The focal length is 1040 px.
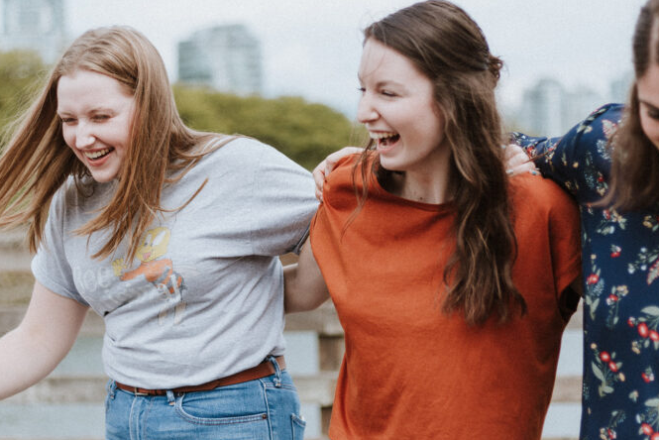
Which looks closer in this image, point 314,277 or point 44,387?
point 314,277

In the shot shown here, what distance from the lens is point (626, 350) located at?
1.48 metres

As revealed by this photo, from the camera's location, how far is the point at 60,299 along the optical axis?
82.9 inches

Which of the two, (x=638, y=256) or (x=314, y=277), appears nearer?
(x=638, y=256)

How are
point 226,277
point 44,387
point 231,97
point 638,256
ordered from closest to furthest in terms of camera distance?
1. point 638,256
2. point 226,277
3. point 44,387
4. point 231,97

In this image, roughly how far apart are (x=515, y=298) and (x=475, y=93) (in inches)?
13.2

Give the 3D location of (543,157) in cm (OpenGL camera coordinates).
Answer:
(35, 10, -171)

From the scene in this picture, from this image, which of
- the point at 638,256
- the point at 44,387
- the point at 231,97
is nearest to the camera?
the point at 638,256

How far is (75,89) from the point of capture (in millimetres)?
1867

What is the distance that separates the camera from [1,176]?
2085 millimetres

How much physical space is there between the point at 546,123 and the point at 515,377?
248ft

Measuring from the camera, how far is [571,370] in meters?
16.0

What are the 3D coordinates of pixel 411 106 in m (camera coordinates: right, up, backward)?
(0.13, 0.18, -1.66)

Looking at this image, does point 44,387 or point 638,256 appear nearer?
point 638,256

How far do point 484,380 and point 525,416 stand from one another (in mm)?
101

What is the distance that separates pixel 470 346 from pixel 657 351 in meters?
0.32

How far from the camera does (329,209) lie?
6.05 feet

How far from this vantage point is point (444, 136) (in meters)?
1.70

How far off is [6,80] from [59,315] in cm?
4422

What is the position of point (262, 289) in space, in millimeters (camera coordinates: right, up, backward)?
(-128, -132, -1964)

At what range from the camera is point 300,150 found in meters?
59.0

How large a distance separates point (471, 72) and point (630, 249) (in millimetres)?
396

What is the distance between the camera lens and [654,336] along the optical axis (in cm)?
144
